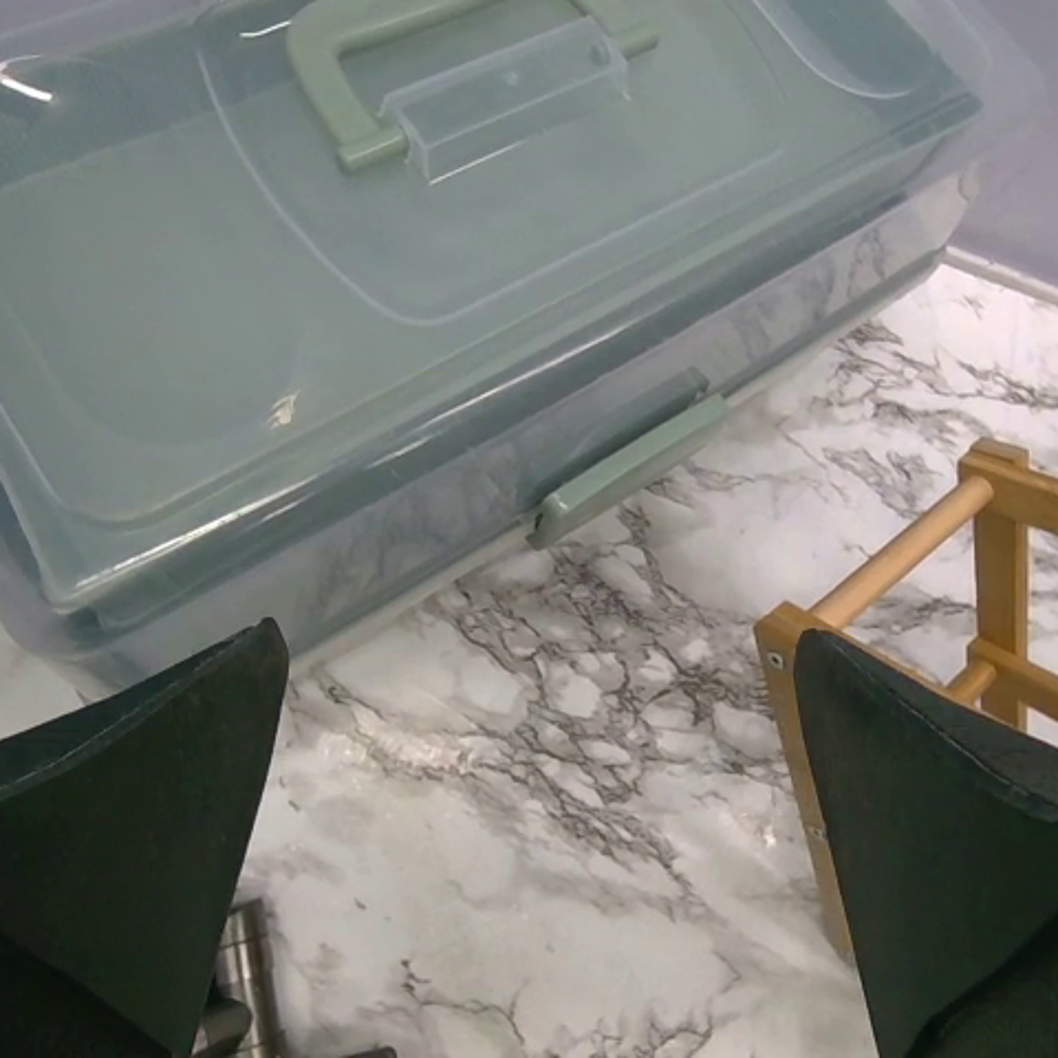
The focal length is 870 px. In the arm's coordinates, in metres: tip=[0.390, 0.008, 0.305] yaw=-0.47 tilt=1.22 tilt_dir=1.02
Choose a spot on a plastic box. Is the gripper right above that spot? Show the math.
Plastic box: at (274, 307)
Where the gripper would land: (435, 775)
Error right in the picture: about -0.063 m
Error up in the picture: about 0.107 m
Picture right, in the arm's axes = (cos(yaw), sin(yaw)) = (cos(-0.47), sin(-0.47)) = (0.892, -0.453)
Picture up, in the arm's axes = (-sin(yaw), cos(yaw)) = (0.453, 0.892)
Move = error right * picture right + error up * picture up = -0.063 * (0.892, -0.453) + 0.107 * (0.453, 0.892) = (-0.008, 0.124) m
New position = tip + move = (0.390, 0.008) + (-0.008, 0.124) = (0.382, 0.132) m
Length of the move = sqrt((-0.008)^2 + 0.124^2) = 0.124 m
Lined up (within 0.02 m)? 0.124 >= 0.02, so no
